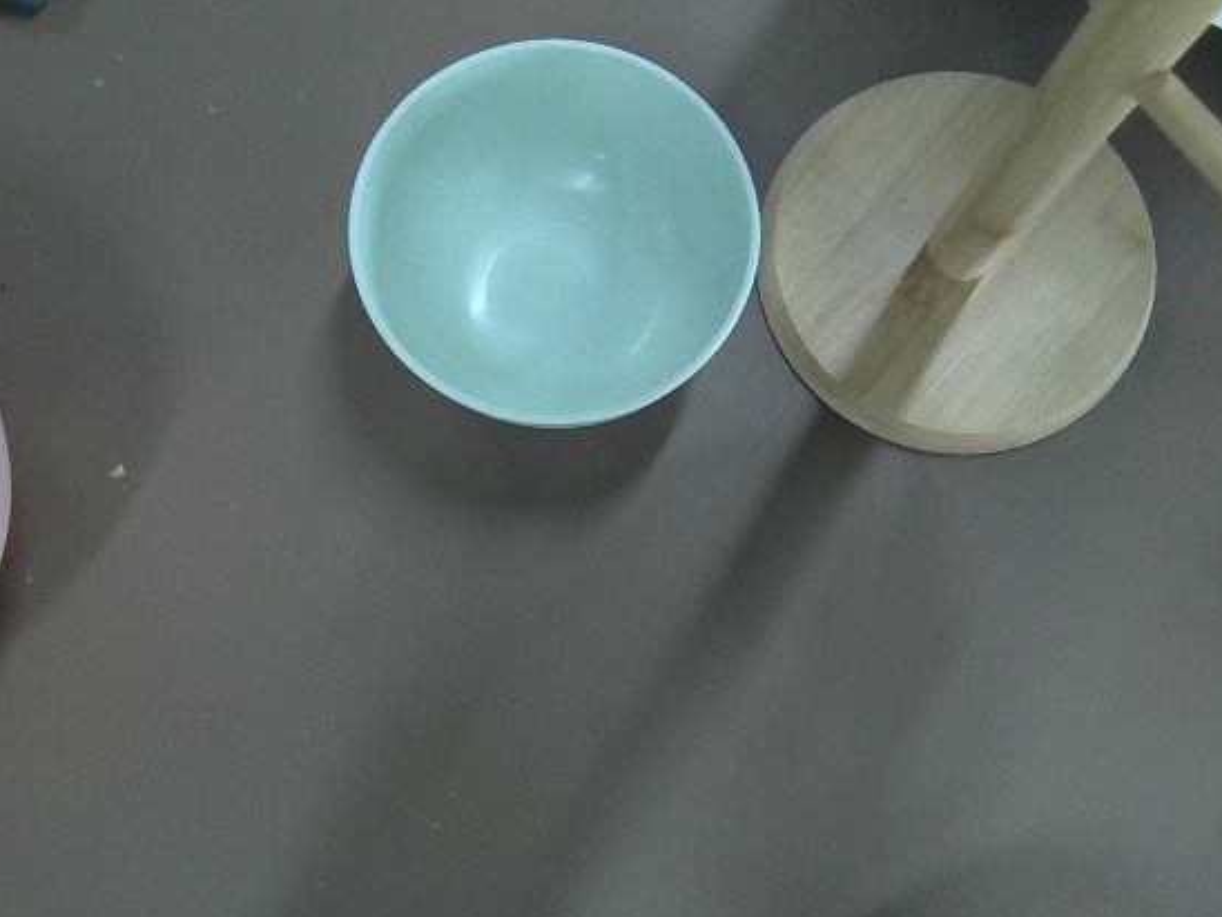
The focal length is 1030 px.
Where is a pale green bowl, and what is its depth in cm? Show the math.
Position in the image: (551, 226)
Edges: (414, 92), (693, 371)
Span in the image = √((693 − 414)² + (371 − 92)²) = 395 px
Actual span ≈ 13.3 cm
Depth = focal length × actual span ÷ span in the image = 1030 × 13.3 ÷ 395 = 34.7 cm
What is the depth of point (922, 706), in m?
0.37
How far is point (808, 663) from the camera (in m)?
0.37
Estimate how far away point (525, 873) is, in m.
0.36
